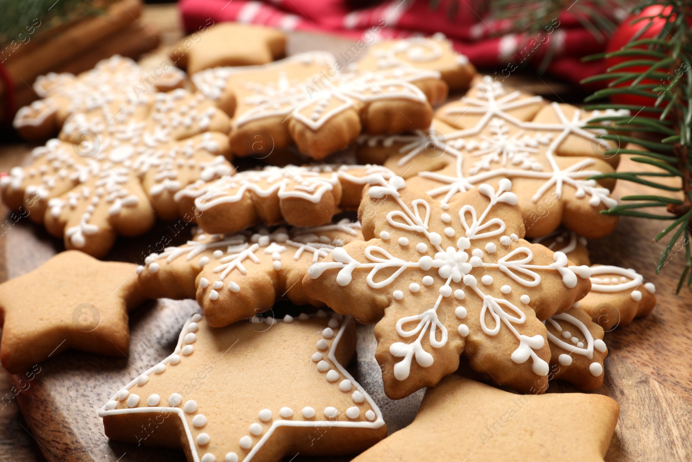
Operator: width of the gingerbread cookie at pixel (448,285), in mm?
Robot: 81 mm
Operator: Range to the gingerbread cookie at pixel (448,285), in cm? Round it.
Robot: 26 cm
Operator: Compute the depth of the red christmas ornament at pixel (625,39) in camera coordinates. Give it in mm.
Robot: 375 mm
